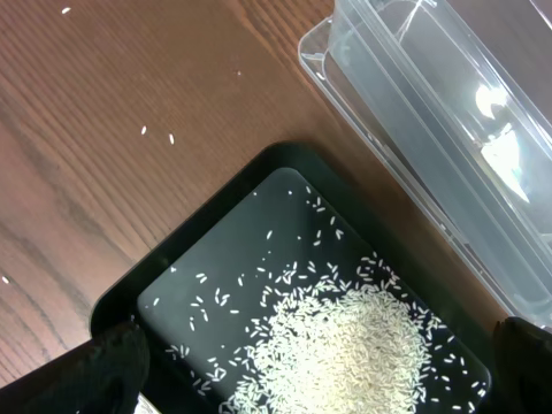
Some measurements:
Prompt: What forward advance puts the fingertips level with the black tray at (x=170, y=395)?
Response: 10.7 cm in the pointing direction.

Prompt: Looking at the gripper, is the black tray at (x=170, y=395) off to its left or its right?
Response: The black tray at (x=170, y=395)? left.

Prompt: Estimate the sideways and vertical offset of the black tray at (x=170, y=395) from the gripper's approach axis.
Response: Move the gripper 10.4 cm to the left and 16.3 cm down.

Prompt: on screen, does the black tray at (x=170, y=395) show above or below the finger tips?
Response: In the picture, the black tray at (x=170, y=395) is below the finger tips.

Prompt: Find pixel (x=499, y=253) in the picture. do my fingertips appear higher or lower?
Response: The fingertips are lower in the picture.

